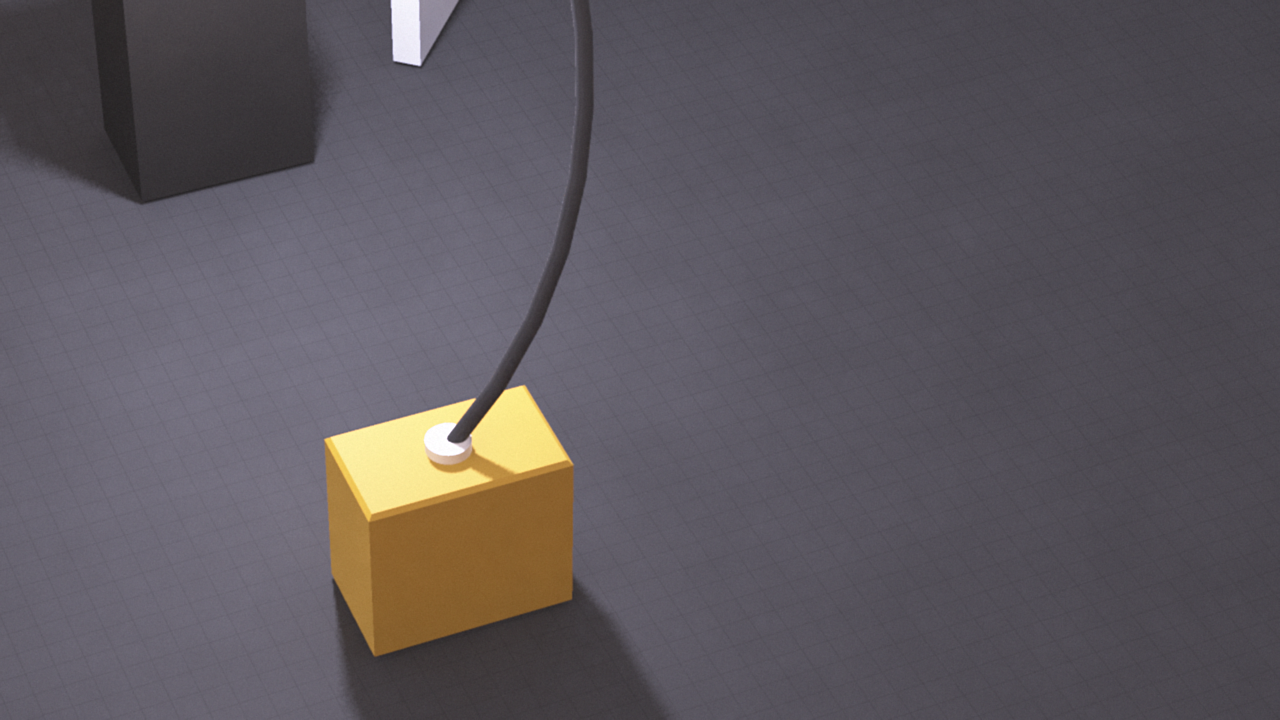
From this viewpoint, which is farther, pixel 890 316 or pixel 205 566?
pixel 890 316

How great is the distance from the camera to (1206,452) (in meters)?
1.486

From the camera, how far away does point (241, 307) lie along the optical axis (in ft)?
5.071

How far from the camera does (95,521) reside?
4.721 feet

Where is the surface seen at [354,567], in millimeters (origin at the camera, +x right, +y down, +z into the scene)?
(-114, 83, 1374)

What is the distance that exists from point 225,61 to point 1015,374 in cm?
38.6

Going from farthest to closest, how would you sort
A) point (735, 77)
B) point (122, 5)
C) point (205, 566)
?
1. point (735, 77)
2. point (122, 5)
3. point (205, 566)

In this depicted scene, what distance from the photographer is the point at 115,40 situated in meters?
1.561

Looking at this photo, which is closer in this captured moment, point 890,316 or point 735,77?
point 890,316

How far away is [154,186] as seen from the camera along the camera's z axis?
1.595 metres

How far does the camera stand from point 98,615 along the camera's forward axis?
4.585 ft

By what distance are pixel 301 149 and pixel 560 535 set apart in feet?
1.043

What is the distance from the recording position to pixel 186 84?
5.138 ft

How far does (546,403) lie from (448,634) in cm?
14.9

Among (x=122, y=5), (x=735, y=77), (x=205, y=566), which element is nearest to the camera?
(x=205, y=566)

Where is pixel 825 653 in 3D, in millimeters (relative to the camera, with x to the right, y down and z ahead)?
(75, 119, 1390)

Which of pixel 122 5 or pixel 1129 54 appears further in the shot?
pixel 1129 54

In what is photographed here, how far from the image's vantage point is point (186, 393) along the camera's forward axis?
1.501m

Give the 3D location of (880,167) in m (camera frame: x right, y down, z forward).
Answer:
(0.115, -0.092, 1.633)

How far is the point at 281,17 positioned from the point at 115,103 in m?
0.095

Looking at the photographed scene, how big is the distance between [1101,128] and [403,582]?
0.480 meters

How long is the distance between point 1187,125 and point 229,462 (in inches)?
19.98

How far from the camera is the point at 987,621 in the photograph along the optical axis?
4.612 ft
